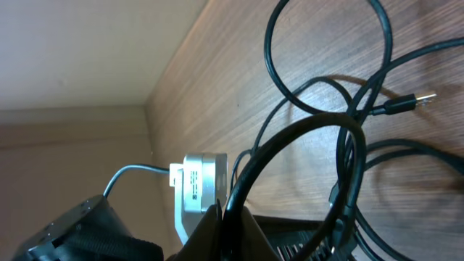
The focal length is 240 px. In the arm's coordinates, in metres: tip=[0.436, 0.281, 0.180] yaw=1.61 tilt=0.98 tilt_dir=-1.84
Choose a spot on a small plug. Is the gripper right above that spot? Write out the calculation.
Small plug: at (402, 104)
Where the gripper would land: (408, 150)
Offset right in the image: about -0.009 m
Offset up in the image: about 0.038 m
Image right, in the arm's axes = (cos(yaw), sin(yaw)) = (cos(1.61), sin(1.61)) = (-0.039, 0.999)
Image up, in the arm's axes = (-sin(yaw), cos(yaw)) = (-0.999, -0.039)
Move = offset right * image right + offset up * image up = -0.009 * (-0.039, 0.999) + 0.038 * (-0.999, -0.039) = (-0.038, -0.010) m
Goal = tip + move = (0.436, 0.281) + (-0.038, -0.010) = (0.398, 0.271) m
Length of the move = sqrt((-0.038)^2 + (-0.010)^2) = 0.039 m
Lined up (within 0.02 m)? 0.039 >= 0.02, so no
